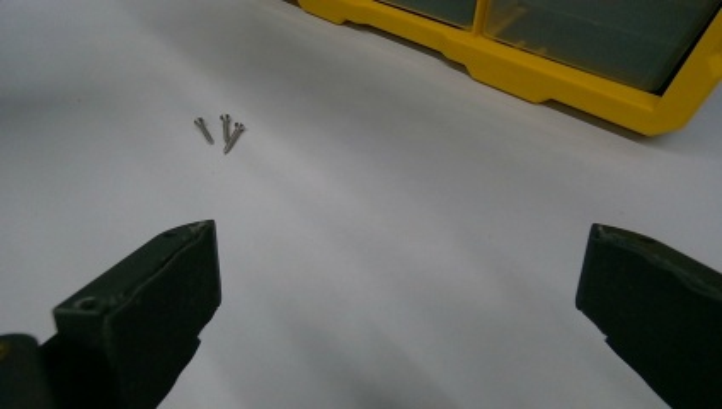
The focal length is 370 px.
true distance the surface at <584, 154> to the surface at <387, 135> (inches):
4.6
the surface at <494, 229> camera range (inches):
7.4
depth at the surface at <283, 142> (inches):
9.5
